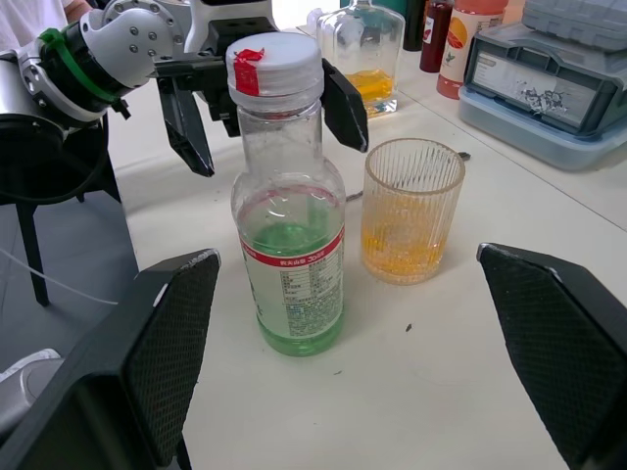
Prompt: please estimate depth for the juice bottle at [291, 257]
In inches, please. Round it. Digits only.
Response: 8

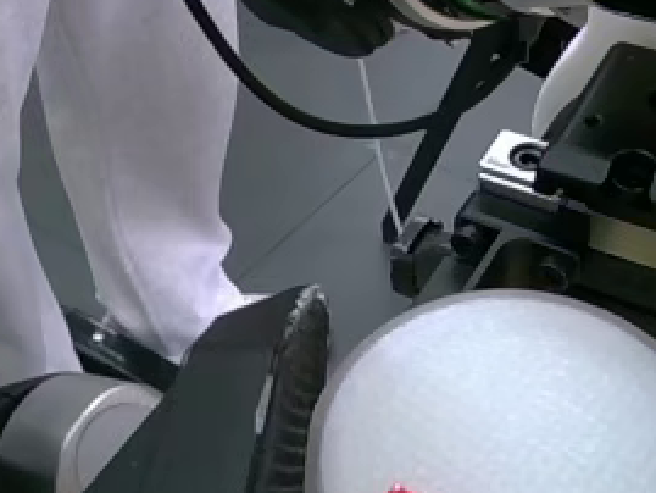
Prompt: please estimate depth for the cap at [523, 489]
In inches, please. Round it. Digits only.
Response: 3

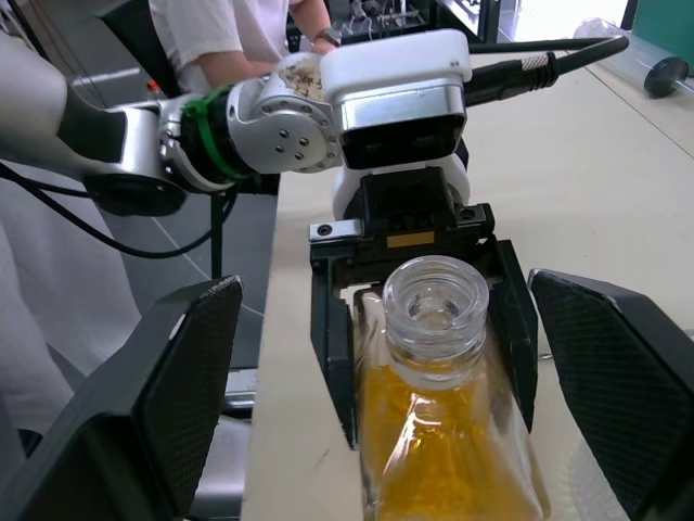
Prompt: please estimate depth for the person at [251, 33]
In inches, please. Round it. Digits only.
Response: 35

